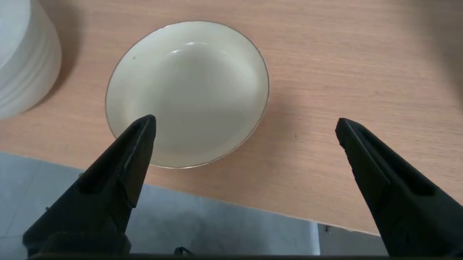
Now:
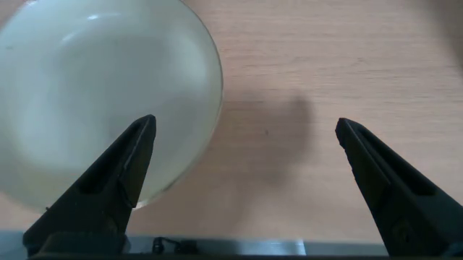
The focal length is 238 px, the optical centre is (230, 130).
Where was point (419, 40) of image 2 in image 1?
[428, 83]
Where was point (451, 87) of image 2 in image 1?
[452, 122]
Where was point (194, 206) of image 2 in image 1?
[233, 179]
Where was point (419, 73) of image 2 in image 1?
[426, 108]
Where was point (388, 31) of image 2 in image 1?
[403, 73]
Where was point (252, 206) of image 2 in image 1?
[276, 188]
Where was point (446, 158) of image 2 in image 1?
[444, 178]
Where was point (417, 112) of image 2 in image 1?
[421, 138]
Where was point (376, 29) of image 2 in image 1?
[393, 71]
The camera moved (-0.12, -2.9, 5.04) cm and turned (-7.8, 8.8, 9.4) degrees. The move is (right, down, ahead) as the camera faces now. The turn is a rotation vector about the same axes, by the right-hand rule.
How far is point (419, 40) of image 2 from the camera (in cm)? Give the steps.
Same point in image 1: (428, 83)
Lens distortion: small
Without the rotation = (428, 83) rotated by (7.8, -8.8, -9.4) degrees = (368, 28)
Parallax in x = 368 - 419 = -51 px
Pixels from centre = 368 - 230 = 138 px
Depth = (focal length × move right - pixels from centre × move ahead) / parallax = (238 × (-0.12) - 138 × 5.04) / (-51) = (-28.56 - 695.52) / (-51) = -724.08 / (-51) = 14.2 cm
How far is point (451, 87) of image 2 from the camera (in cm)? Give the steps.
Same point in image 1: (452, 122)
Lens distortion: small
Without the rotation = (452, 122) rotated by (7.8, -8.8, -9.4) degrees = (390, 62)
Parallax in x = 390 - 451 = -61 px
Pixels from centre = 390 - 230 = 160 px
Depth = (focal length × move right - pixels from centre × move ahead) / parallax = (238 × (-0.12) - 160 × 5.04) / (-61) = (-28.56 - 806.4) / (-61) = -834.96 / (-61) = 13.7 cm
